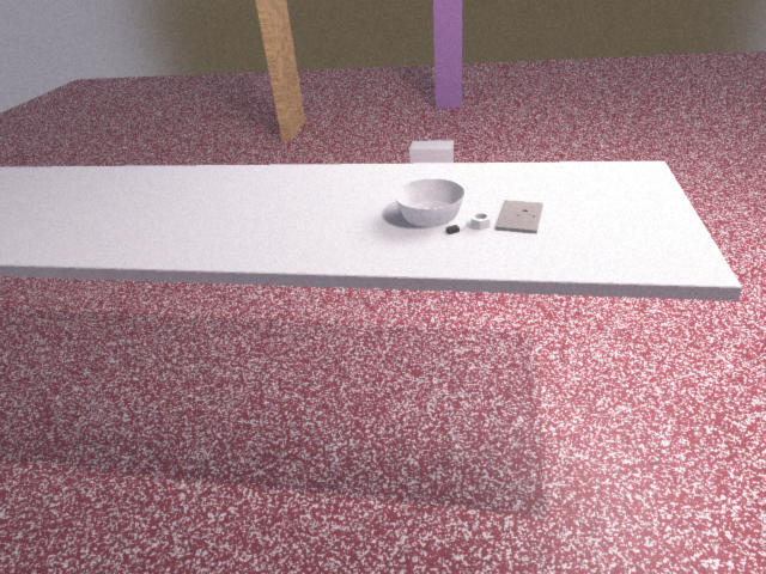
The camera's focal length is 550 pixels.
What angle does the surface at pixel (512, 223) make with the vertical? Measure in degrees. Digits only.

88

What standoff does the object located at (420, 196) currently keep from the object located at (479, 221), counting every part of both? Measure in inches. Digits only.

1.1

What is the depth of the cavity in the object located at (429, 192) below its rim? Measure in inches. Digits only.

1.8

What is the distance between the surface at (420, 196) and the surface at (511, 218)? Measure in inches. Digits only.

8.5

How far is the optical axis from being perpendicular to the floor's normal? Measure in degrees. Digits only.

35

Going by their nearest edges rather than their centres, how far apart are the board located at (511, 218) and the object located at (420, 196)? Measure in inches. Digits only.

3.2

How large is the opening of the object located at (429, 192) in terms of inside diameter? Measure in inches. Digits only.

5.7

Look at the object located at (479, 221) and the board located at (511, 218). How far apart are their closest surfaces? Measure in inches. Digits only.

0.4

